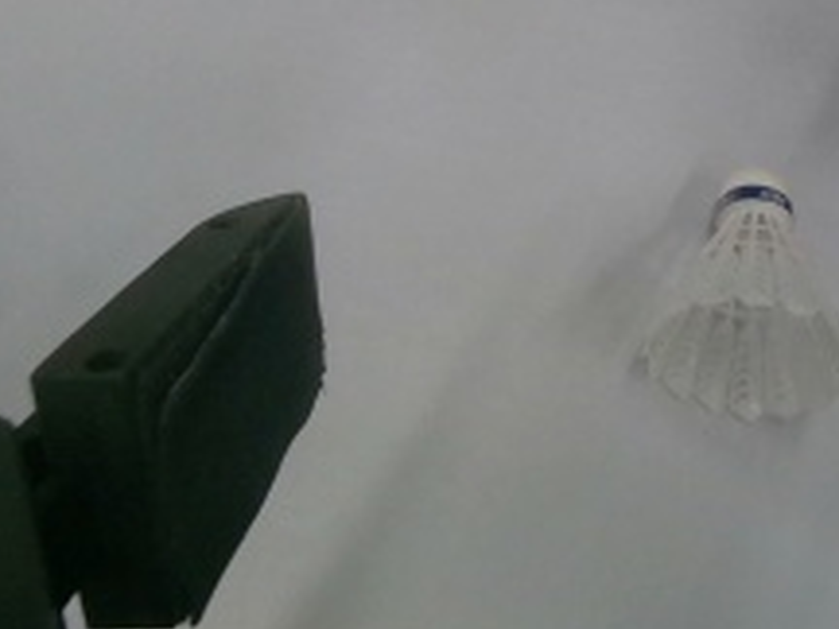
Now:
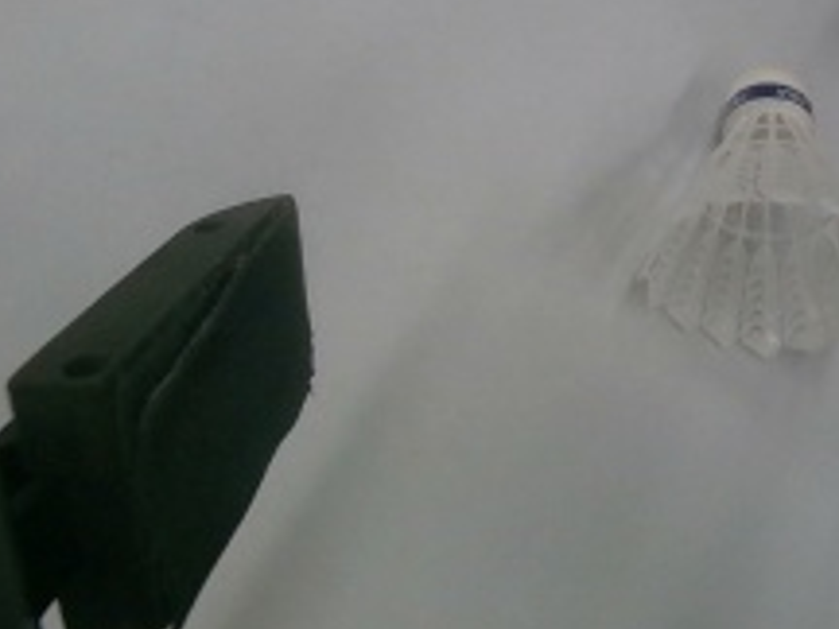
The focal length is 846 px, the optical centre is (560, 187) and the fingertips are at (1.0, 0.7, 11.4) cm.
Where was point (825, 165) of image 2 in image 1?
[794, 266]
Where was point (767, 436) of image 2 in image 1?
[750, 490]
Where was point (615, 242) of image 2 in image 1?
[621, 322]
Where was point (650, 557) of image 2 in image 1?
[650, 590]
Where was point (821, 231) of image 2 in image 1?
[798, 314]
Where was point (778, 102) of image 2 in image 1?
[761, 203]
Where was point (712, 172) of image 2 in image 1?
[705, 262]
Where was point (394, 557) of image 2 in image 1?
[424, 586]
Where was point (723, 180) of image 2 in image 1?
[714, 270]
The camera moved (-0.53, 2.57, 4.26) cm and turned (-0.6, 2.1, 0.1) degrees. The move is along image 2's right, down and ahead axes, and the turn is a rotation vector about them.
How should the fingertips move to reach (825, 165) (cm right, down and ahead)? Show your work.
Same point in image 1: (794, 266)
Lens distortion: small
With the camera's turn undone = (794, 266) rotated by (0.6, -2.1, -0.1) degrees = (761, 256)
Disparity in y = 256 − 165 = 91 px
Pixels from centre = 256 − 187 = 69 px
Depth = (focal length × move down − pixels from centre × move ahead) ÷ disparity = (846 × 2.57 − 69 × 4.26) ÷ 91 = (2174.22 − 293.94) ÷ 91 = 1880.28 ÷ 91 = 20.7 cm
Right of the camera = (x − centre x) × depth ÷ focal length = (825 − 560) × 20.7 ÷ 846 = 6.5 cm
Down from the camera = (y − centre y) × depth ÷ focal length = (165 − 187) × 20.7 ÷ 846 = -0.5 cm
From the fingertips = (right, down, depth) − fingertips = (6.5, -0.5, 20.7) − (1.0, 0.7, 11.4) = (5.5, -1.2, 9.3) cm
Is that point where the fingertips would close? no
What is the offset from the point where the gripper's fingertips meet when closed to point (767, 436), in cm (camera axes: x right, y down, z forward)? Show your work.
Same point in image 1: (750, 490)
Lens distortion: small
With the camera's turn undone = (750, 490) rotated by (0.6, -2.1, -0.1) degrees = (718, 478)
Disparity in x = 718 − 767 = -49 px
Pixels from centre = 718 − 560 = 158 px
Depth = (focal length × move right − pixels from centre × move ahead) ÷ disparity = (846 × (-0.53) − 158 × 4.26) ÷ (-49) = (-448.38 − 673.08) ÷ (-49) = -1121.46 ÷ (-49) = 22.9 cm
Right of the camera = (x − centre x) × depth ÷ focal length = (767 − 560) × 22.9 ÷ 846 = 5.6 cm
Down from the camera = (y − centre y) × depth ÷ focal length = (436 − 187) × 22.9 ÷ 846 = 6.7 cm
From the fingertips = (right, down, depth) − fingertips = (5.6, 6.7, 22.9) − (1.0, 0.7, 11.4) = (4.6, 6.0, 11.5) cm
Is that point where the fingertips would close? no
